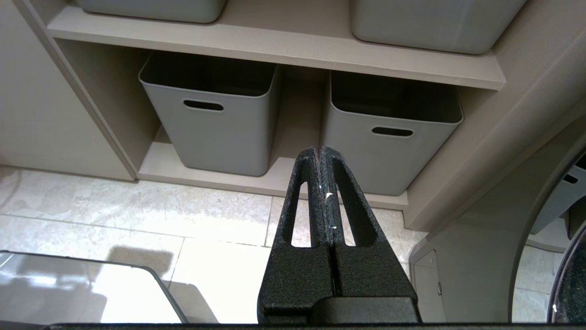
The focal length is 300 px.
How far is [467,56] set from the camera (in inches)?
18.90

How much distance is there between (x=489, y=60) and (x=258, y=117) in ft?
1.365

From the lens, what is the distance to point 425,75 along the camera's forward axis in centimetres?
46.0

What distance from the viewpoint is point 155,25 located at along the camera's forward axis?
475 mm

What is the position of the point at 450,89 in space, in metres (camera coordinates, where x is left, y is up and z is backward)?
(-0.322, 0.159, -0.607)

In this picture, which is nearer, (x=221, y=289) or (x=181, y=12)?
(x=181, y=12)

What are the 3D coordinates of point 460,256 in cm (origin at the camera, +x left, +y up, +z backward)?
(-29.7, -16.2, -52.3)

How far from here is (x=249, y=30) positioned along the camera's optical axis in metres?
0.485

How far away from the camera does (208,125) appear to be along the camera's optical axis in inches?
25.05

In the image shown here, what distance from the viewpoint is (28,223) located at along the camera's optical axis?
0.722 m

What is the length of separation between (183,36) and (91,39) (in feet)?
0.475

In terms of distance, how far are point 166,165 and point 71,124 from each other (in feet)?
0.790

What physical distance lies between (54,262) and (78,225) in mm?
342

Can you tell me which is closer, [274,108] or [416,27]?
[416,27]

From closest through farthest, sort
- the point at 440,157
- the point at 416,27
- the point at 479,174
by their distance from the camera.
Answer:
1. the point at 416,27
2. the point at 479,174
3. the point at 440,157

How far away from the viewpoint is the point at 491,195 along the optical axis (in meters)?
0.479

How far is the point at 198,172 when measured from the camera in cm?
80.3

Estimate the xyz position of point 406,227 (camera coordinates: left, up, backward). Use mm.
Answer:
(-302, -166, -796)

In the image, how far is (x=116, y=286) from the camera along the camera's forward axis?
1.407 ft

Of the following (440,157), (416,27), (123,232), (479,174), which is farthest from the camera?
(123,232)

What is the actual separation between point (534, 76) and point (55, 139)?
35.98 inches

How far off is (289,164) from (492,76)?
1.709 feet
